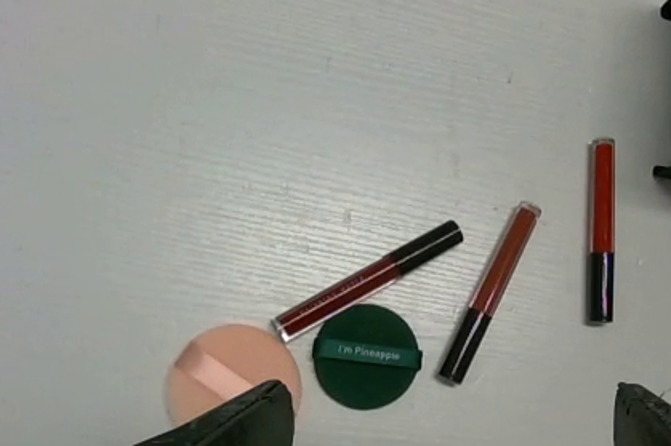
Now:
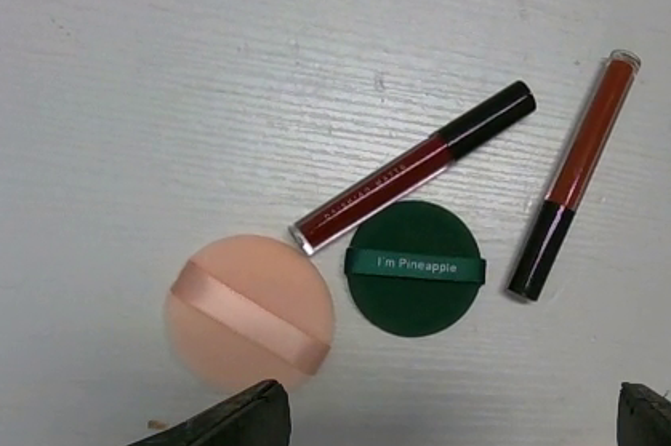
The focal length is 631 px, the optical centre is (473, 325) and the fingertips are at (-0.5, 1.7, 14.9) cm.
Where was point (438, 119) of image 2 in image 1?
[390, 244]
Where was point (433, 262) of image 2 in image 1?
[381, 351]
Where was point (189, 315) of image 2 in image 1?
[187, 384]
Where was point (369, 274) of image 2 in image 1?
[331, 358]
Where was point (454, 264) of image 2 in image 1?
[397, 353]
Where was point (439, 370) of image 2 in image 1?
[382, 437]
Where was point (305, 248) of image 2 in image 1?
[282, 336]
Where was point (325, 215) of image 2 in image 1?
[300, 311]
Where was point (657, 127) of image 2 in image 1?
[555, 257]
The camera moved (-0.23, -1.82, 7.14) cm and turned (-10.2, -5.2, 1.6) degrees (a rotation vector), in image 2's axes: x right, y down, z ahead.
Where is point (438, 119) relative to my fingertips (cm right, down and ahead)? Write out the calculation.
Match in image 1: (390, 244)
Lens distortion: small
Corrected for the turn = (390, 244) rotated by (10.2, 5.2, -1.6) degrees = (442, 129)
Shift in y = 129 - 119 = 10 px
Pixels from centre = 129 - 325 = -196 px
Depth = (focal length * move down - pixels from centre * move ahead) / shift = (631 * (-1.82) - (-196) * 7.14) / 10 = (-1148.42 - (-1399.44)) / 10 = 251.02 / 10 = 25.1 cm
Right of the camera = (x - centre x) * depth / focal length = (438 - 473) * 25.1 / 631 = -1.4 cm
Down from the camera = (y - centre y) * depth / focal length = (119 - 325) * 25.1 / 631 = -8.2 cm
Offset = (right, down, depth) - fingertips = (-1.4, -8.2, 25.1) - (-0.5, 1.7, 14.9) = (-0.9, -9.9, 10.2) cm
If I closed now, would that point be between the fingertips? no
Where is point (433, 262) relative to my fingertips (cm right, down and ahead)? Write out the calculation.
Match in image 1: (381, 351)
Lens distortion: small
Corrected for the turn = (381, 351) rotated by (10.2, 5.2, -1.6) degrees = (438, 240)
Shift in y = 240 - 262 = -22 px
Pixels from centre = 240 - 325 = -85 px
Depth = (focal length * move down - pixels from centre * move ahead) / shift = (631 * (-1.82) - (-85) * 7.14) / (-22) = (-1148.42 - (-606.9)) / (-22) = -541.52 / (-22) = 24.6 cm
Right of the camera = (x - centre x) * depth / focal length = (433 - 473) * 24.6 / 631 = -1.6 cm
Down from the camera = (y - centre y) * depth / focal length = (262 - 325) * 24.6 / 631 = -2.5 cm
Offset = (right, down, depth) - fingertips = (-1.6, -2.5, 24.6) - (-0.5, 1.7, 14.9) = (-1.1, -4.2, 9.7) cm
If I closed now, would that point be between the fingertips? no
